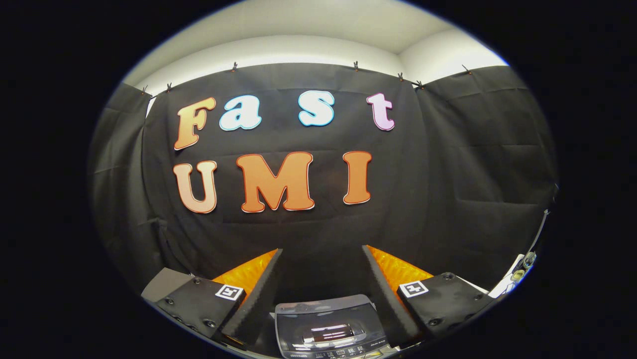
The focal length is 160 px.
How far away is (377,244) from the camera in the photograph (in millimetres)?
910

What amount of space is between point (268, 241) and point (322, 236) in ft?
0.92

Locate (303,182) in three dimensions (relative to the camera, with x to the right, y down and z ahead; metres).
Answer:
(-0.094, -0.021, 0.758)

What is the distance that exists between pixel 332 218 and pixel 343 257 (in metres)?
0.29

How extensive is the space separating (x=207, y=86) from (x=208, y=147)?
0.50 meters

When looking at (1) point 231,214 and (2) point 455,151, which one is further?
(2) point 455,151

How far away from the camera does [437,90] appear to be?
812 mm

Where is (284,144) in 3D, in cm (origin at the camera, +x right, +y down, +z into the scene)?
(-18.4, -22.9, 74.2)

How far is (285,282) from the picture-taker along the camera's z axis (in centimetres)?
78.9

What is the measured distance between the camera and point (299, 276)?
80.5 cm

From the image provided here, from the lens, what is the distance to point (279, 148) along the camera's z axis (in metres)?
0.73

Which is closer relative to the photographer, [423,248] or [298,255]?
[298,255]

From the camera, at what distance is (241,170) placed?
0.69 metres

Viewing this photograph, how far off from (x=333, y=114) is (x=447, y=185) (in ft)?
2.96

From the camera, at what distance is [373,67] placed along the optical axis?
92.1 cm

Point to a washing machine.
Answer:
[331,326]

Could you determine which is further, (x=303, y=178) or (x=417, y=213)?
(x=417, y=213)

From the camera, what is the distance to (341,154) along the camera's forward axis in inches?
32.04
